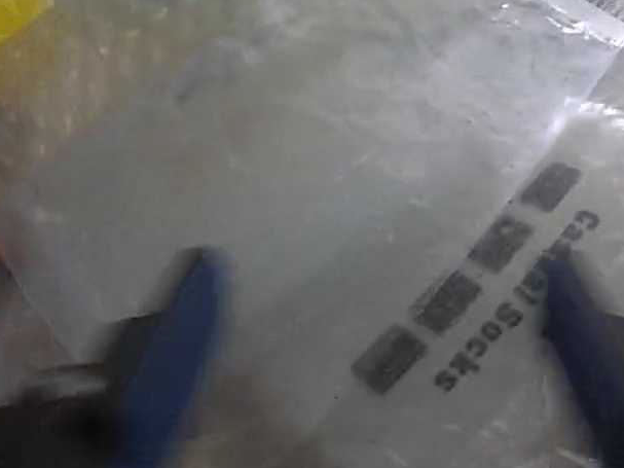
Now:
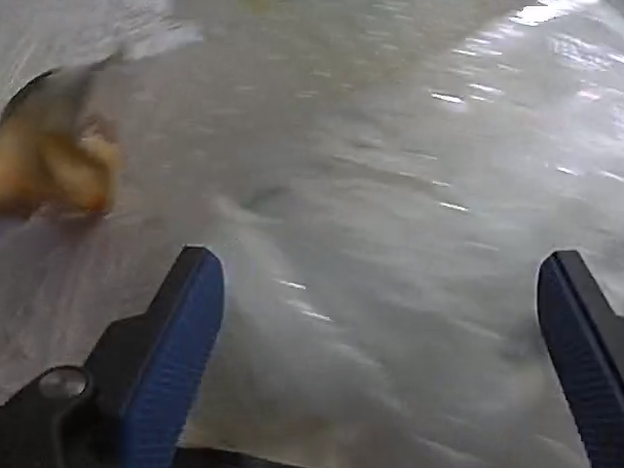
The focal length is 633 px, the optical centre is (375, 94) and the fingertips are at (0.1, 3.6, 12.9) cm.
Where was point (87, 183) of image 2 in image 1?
out of view
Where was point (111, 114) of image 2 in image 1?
[6, 158]
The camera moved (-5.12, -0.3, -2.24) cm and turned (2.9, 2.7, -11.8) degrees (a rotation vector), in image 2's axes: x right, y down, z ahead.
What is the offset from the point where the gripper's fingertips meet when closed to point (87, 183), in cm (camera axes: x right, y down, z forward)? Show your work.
In image 1: out of view, so can't triangulate
Estimated depth ≈ 20.0 cm
Right of the camera ≈ -9.9 cm
Down from the camera ≈ 3.1 cm
Offset = (right, down, depth) - fingertips = (-9.9, 3.1, 20.0) - (0.1, 3.6, 12.9) = (-10.0, -0.5, 7.1) cm
Would the fingertips close on that exact spot? no
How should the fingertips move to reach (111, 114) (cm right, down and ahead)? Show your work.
In image 1: (6, 158)
Lens distortion: too large to triangulate
Estimated depth ≈ 19.9 cm
Right of the camera ≈ -8.9 cm
Down from the camera ≈ 0.7 cm
Offset = (right, down, depth) - fingertips = (-8.9, 0.7, 19.9) - (0.1, 3.6, 12.9) = (-9.0, -2.9, 7.0) cm
Would the fingertips close on that exact spot? no
